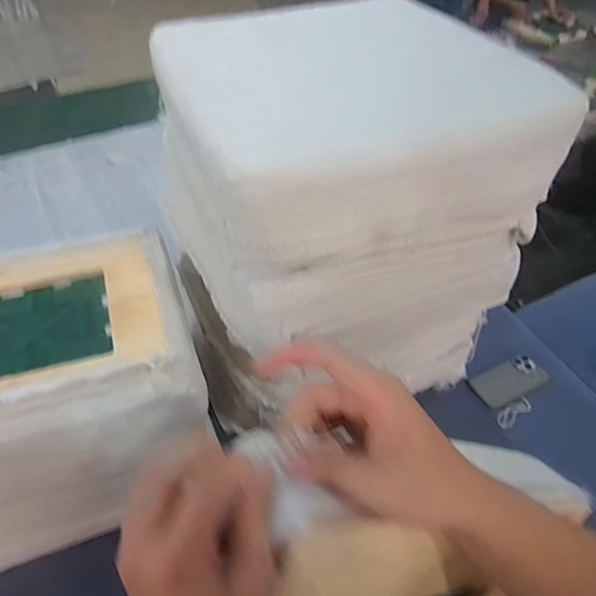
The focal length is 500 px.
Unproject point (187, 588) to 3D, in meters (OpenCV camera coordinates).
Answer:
(-0.057, 0.151, 0.249)

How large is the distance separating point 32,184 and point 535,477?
206.5cm

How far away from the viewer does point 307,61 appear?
0.798 metres

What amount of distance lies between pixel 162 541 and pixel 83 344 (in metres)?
0.537

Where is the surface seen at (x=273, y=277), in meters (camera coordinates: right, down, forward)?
(-0.030, -0.024, 0.601)

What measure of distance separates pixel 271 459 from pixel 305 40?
684 millimetres

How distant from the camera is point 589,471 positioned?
930mm

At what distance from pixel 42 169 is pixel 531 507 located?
2.185 meters

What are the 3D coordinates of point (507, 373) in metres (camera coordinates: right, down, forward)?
(0.452, 0.163, 1.076)

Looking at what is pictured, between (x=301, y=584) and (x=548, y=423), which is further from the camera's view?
(x=548, y=423)

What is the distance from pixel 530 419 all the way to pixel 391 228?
64.0 cm

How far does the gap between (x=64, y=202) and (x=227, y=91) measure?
54.34 inches

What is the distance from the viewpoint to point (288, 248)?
1.778 feet

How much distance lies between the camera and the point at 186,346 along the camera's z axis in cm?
71.0

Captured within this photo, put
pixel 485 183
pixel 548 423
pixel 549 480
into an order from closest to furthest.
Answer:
pixel 549 480 < pixel 485 183 < pixel 548 423

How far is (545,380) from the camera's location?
1.075 m

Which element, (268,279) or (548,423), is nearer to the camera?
(268,279)

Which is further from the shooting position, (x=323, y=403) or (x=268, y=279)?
(x=268, y=279)

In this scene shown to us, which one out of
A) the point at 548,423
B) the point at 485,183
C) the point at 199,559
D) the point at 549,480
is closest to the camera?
the point at 199,559

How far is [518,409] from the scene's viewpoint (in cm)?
102.4

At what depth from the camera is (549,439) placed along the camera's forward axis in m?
0.976

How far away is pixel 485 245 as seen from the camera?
72.3 centimetres

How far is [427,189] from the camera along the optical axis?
1.878 feet
